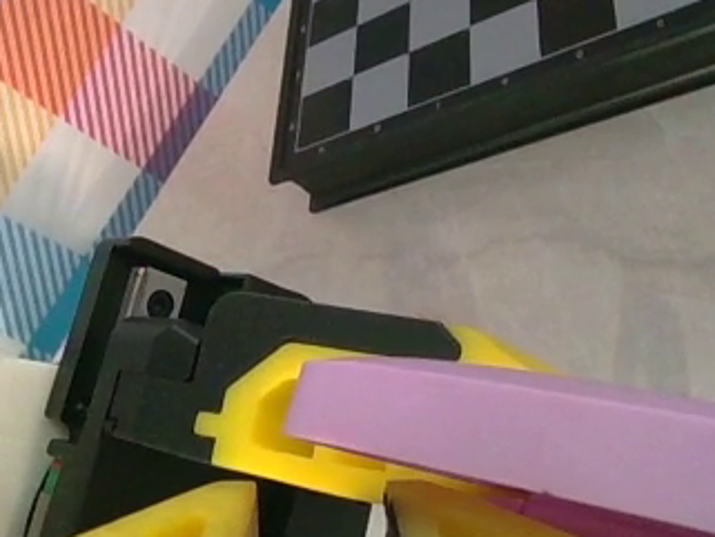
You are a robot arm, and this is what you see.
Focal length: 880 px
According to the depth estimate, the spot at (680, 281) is 39.2 cm from the camera.
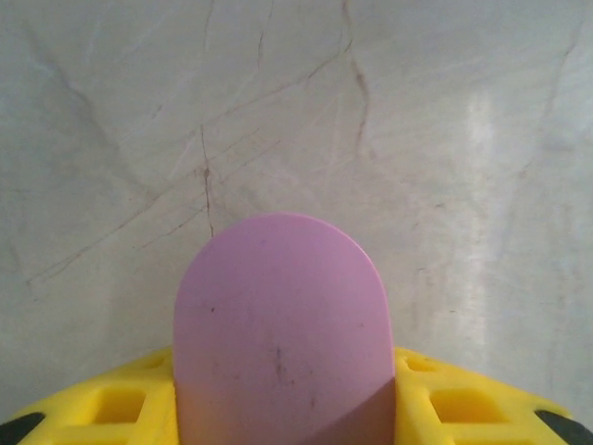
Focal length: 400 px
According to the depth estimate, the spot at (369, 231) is 11.8 cm from the camera.
